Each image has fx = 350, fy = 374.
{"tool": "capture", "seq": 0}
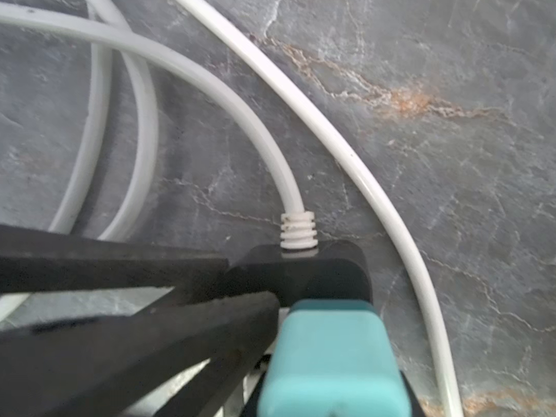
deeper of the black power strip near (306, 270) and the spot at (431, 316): The spot at (431, 316).
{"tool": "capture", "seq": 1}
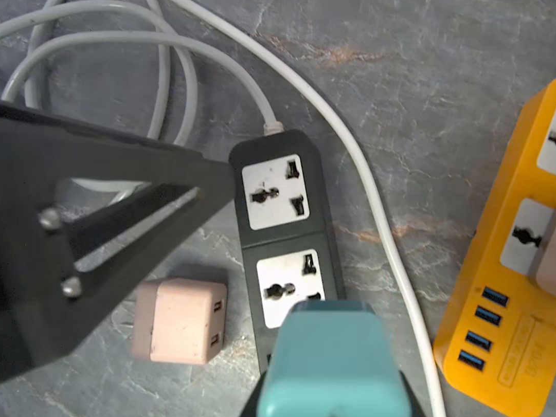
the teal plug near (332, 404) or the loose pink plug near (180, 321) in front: The teal plug.
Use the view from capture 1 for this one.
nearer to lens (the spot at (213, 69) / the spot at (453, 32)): The spot at (453, 32).
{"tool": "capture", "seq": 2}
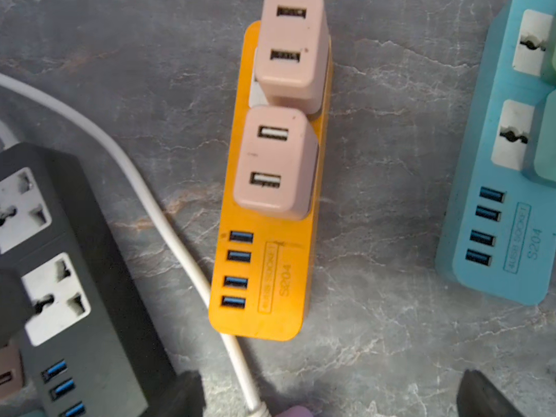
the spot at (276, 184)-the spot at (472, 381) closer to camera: The spot at (472, 381).
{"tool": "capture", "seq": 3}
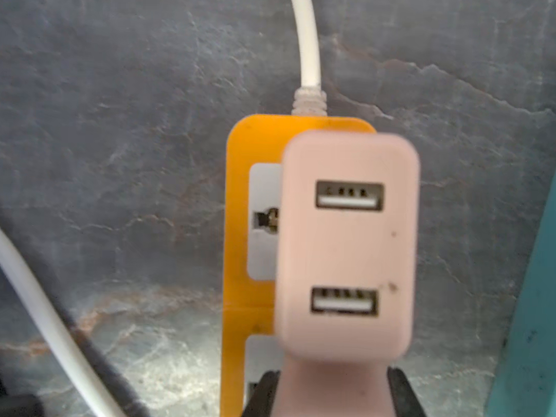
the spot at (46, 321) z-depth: 0.148 m.
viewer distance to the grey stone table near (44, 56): 0.151 m.
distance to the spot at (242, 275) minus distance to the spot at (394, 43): -0.021 m.
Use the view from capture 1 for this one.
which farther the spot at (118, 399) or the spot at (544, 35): The spot at (118, 399).
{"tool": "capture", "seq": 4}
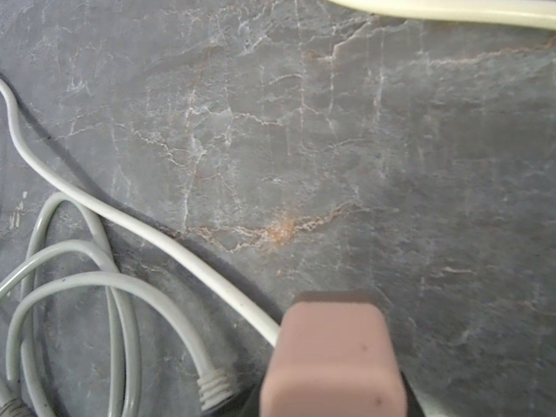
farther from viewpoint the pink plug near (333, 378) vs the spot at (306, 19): The spot at (306, 19).
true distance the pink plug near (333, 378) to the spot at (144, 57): 0.218 m.
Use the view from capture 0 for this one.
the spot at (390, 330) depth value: 0.133 m.
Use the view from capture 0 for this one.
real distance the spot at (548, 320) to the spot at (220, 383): 0.121 m.
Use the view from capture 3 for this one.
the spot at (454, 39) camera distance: 0.128 m.
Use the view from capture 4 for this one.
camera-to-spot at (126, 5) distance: 0.238 m.
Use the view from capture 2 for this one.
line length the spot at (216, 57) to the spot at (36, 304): 0.166 m.
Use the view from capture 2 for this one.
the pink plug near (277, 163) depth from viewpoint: 0.139 m.
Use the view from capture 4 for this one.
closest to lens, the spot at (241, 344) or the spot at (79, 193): The spot at (241, 344).
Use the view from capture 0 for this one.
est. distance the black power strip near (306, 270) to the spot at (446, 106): 0.082 m.
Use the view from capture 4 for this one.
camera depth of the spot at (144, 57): 0.223 m.
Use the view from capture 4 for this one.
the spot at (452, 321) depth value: 0.108 m.
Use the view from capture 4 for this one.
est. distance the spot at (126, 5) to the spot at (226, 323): 0.201 m.
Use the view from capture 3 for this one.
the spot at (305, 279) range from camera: 0.063 m.
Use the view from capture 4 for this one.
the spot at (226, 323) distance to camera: 0.170 m.
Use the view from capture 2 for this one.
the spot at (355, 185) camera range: 0.207 m.
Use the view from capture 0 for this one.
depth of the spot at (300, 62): 0.136 m.
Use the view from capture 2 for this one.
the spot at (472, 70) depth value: 0.199 m.
